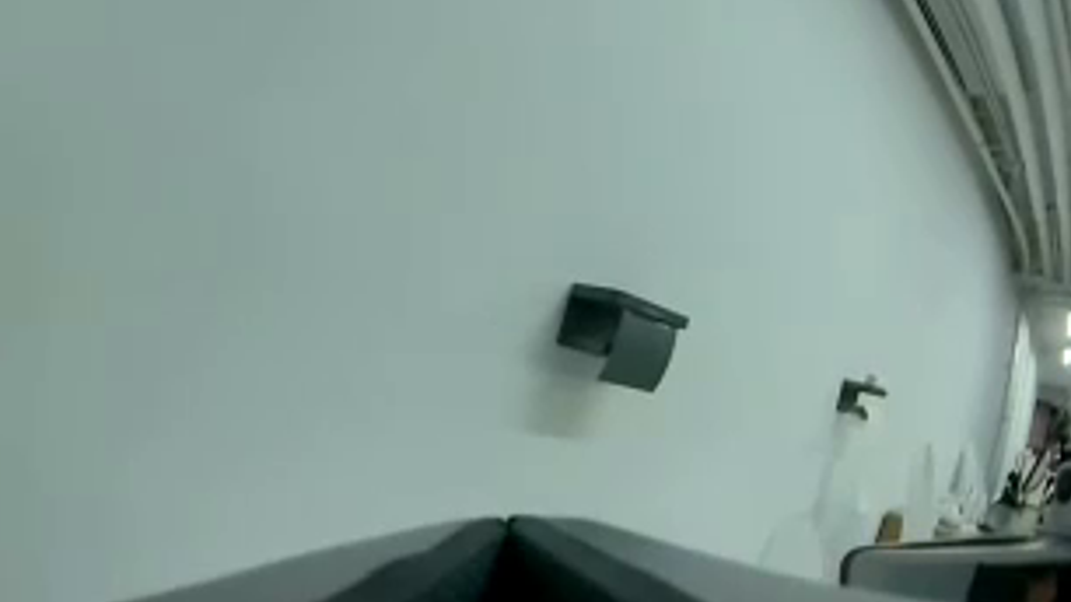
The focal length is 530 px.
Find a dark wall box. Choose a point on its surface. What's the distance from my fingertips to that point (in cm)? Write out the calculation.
Where the fingertips would meet: pixel (533, 508), depth ≈ 11.0 cm
Dark wall box: pixel (621, 334), depth ≈ 73.4 cm
Forward = object depth - fingertip depth = 73.4 - 11.0 = 62.4 cm
Right of the fingertips ≈ 16.8 cm
Down from the fingertips ≈ 4.5 cm
Straight-line distance = sqrt(forward^2 + right^2 + down^2) = sqrt(62.4^2 + 16.8^2 + 4.5^2) = 64.8 cm
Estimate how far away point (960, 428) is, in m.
2.503
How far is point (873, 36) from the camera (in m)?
1.468
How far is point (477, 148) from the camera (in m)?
0.719
